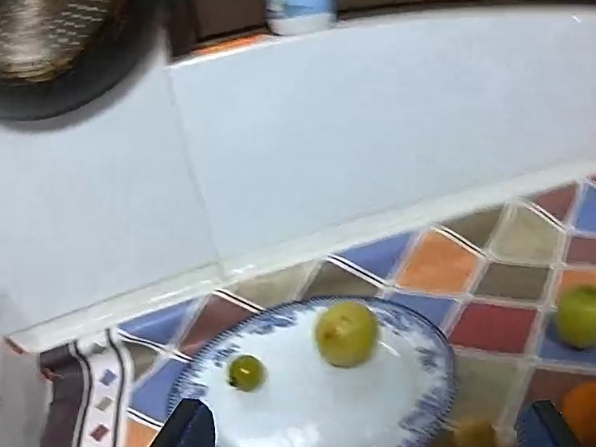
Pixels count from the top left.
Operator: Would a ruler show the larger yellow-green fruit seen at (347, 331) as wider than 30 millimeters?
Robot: yes
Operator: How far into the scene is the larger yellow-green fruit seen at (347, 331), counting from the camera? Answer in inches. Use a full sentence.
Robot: The larger yellow-green fruit seen at (347, 331) is at a depth of 13.9 inches.
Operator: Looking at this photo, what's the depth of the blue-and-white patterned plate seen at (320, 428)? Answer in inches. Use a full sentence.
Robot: Looking through the camera, the blue-and-white patterned plate seen at (320, 428) is about 12.7 inches away.
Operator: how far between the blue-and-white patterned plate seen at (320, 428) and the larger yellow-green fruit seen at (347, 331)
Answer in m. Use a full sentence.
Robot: The distance from the blue-and-white patterned plate seen at (320, 428) to the larger yellow-green fruit seen at (347, 331) is 0.073 meters.
